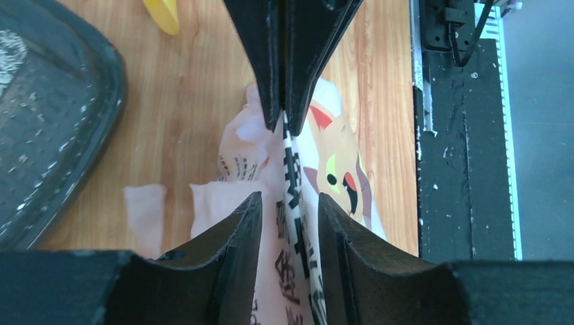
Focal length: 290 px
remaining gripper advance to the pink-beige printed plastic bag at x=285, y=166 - 0.007 metres.
